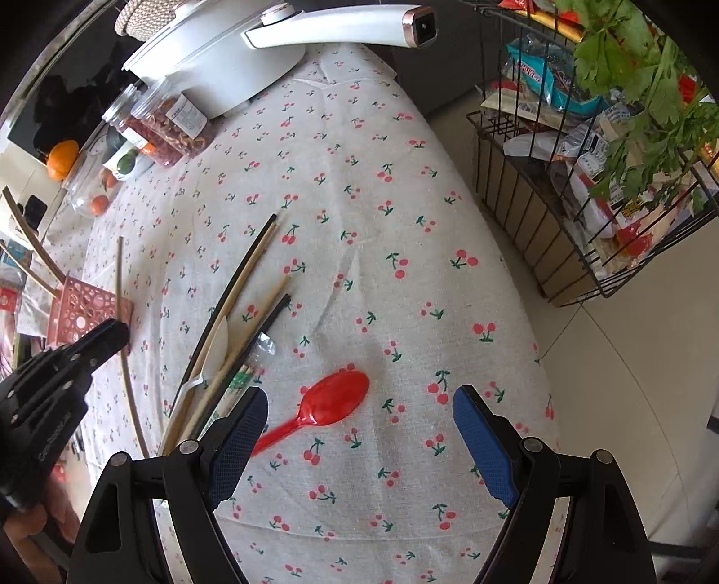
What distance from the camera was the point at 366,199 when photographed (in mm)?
187

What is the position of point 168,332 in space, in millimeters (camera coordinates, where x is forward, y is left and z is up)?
(214, 181, -15)

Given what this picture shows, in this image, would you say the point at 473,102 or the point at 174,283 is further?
the point at 473,102

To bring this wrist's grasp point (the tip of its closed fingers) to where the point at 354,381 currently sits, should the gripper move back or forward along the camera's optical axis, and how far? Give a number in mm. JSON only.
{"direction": "forward", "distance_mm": 28}

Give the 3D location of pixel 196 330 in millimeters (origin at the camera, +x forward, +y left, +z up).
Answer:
(204, 140, -12)

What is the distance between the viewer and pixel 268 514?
5.92 inches

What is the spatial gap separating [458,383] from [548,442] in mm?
71

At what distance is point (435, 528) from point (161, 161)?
1.630 feet

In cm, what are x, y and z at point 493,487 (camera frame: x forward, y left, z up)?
(6.8, -4.1, -5.4)

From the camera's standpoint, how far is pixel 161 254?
0.243m

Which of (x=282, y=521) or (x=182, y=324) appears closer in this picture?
(x=282, y=521)

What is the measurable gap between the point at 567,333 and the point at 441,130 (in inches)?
21.17

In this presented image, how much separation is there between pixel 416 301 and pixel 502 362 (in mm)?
62

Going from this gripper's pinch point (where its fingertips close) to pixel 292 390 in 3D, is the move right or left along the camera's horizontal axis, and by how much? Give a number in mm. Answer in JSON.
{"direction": "left", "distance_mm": 46}

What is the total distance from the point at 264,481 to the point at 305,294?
0.443 ft

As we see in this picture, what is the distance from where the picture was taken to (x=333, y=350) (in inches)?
6.66

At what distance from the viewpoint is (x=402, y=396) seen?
0.150 meters

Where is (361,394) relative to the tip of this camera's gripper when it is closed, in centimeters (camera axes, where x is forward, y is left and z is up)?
(2.6, 0.1, -0.8)

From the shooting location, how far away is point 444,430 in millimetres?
138

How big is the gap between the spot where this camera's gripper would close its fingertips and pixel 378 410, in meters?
0.030

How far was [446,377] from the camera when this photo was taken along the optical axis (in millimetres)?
145

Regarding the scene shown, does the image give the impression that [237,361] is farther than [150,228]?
No

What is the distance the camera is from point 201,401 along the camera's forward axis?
18.5 cm

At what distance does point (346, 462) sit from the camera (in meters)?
0.148

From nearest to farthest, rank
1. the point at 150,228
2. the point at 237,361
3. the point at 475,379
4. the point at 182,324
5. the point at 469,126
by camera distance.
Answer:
the point at 475,379
the point at 237,361
the point at 182,324
the point at 150,228
the point at 469,126

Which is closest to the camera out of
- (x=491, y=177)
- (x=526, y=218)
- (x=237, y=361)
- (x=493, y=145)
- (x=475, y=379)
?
(x=475, y=379)

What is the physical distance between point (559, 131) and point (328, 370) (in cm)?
28.8
